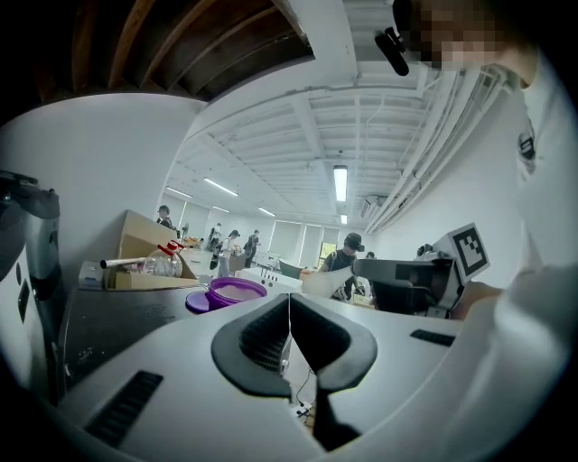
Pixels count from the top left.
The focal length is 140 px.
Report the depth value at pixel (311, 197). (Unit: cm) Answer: 382.4 cm.
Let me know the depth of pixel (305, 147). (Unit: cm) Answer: 193.8 cm or so.
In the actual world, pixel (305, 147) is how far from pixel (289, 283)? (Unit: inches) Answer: Approximately 108.9 in.
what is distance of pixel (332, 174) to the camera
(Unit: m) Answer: 2.439 m from the camera.
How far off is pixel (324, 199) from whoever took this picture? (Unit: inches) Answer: 149.8 in from the camera.
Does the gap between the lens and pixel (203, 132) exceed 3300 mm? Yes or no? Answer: No.
